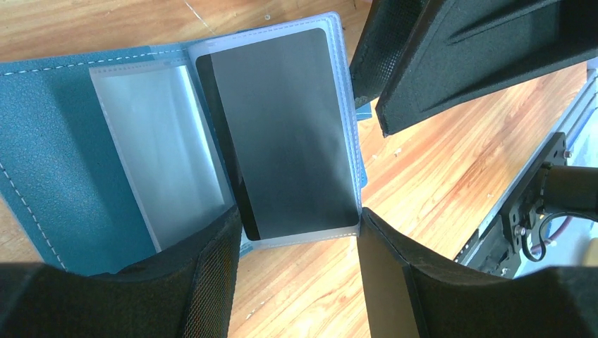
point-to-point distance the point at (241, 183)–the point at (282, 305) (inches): 3.3
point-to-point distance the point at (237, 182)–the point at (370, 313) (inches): 3.0
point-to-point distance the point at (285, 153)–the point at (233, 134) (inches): 0.9
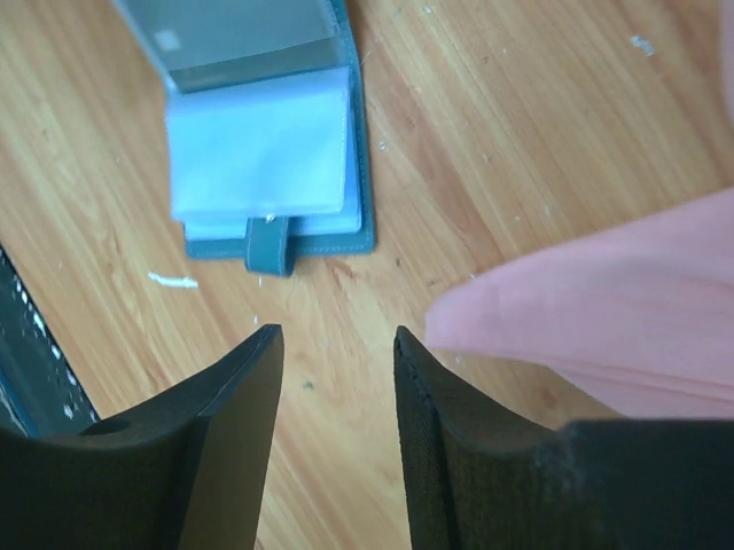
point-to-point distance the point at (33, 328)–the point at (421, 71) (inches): 11.6
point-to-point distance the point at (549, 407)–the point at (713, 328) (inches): 2.8
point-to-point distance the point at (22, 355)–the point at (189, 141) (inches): 8.4
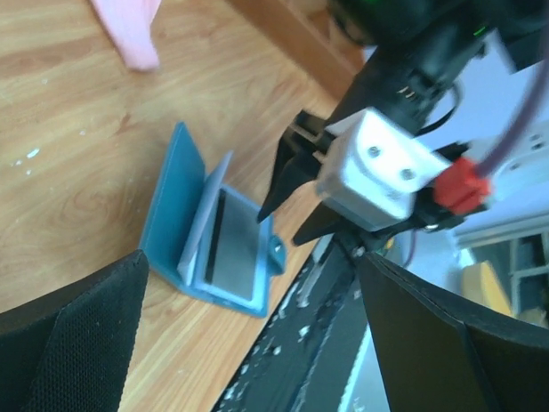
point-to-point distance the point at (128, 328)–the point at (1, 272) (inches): 5.0
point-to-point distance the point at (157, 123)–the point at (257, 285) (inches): 6.3
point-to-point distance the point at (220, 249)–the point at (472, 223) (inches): 26.4
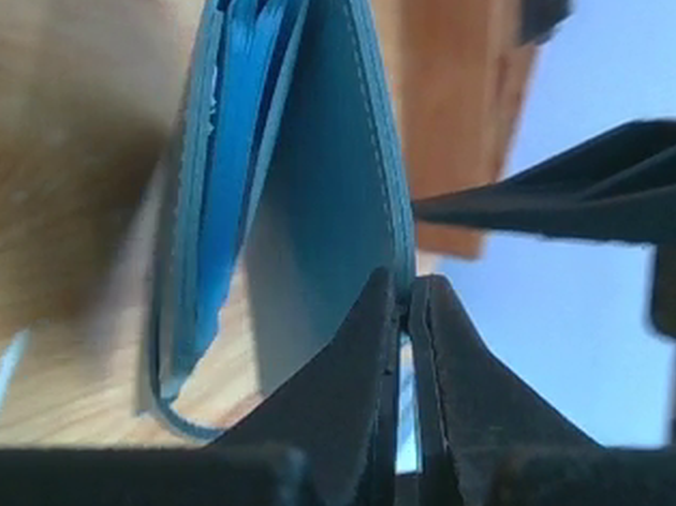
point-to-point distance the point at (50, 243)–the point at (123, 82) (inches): 1.6
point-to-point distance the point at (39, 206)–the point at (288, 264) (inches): 2.2
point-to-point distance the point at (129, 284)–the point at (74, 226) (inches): 1.3
